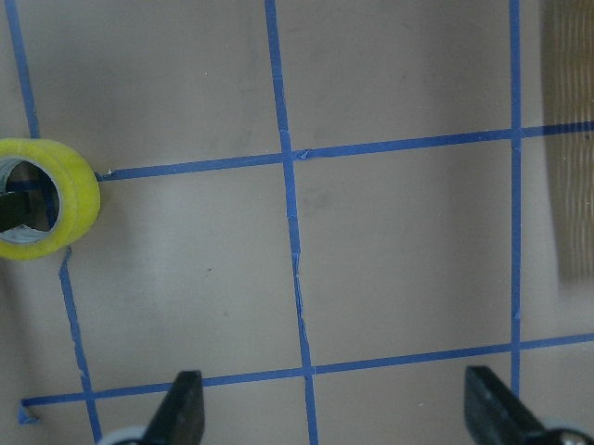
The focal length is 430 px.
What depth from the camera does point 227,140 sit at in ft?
1.412

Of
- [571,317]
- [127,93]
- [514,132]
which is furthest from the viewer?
[571,317]

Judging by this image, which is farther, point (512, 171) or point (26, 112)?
point (512, 171)

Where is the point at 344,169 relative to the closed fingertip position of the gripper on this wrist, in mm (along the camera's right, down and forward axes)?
(35, -114, 282)

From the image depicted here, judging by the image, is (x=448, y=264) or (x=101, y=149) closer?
(x=101, y=149)

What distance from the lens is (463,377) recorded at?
501mm

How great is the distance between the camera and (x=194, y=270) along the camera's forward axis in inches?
17.97

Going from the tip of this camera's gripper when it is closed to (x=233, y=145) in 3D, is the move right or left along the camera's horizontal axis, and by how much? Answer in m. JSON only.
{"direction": "left", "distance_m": 0.077}

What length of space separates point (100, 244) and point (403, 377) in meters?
0.365

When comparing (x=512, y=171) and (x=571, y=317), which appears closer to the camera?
(x=512, y=171)

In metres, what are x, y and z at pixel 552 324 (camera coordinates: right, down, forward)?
(0.292, 0.115, 0.492)

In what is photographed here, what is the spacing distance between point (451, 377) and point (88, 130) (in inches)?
18.76

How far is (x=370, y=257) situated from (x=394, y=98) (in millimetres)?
166

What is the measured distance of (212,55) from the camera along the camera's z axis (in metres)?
0.413

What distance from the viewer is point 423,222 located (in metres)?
0.459

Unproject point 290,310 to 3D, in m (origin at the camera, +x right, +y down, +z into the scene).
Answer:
(-0.009, 0.094, 0.472)

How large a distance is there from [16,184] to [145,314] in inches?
7.27

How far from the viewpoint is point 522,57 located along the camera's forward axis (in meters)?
0.428

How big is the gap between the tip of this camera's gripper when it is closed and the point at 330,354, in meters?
0.338

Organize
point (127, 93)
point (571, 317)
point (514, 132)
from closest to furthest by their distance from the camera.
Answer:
point (127, 93) < point (514, 132) < point (571, 317)

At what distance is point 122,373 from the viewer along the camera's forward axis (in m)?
0.475

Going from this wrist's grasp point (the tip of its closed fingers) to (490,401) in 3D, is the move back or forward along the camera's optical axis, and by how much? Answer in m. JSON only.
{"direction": "back", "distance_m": 0.035}

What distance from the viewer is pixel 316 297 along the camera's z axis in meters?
0.470

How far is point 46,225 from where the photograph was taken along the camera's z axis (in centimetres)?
44.1

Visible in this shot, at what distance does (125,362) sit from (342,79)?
0.379 meters

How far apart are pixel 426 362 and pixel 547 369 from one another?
14.6cm

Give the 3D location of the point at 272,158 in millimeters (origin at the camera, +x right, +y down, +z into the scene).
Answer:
(-26, -67, 436)
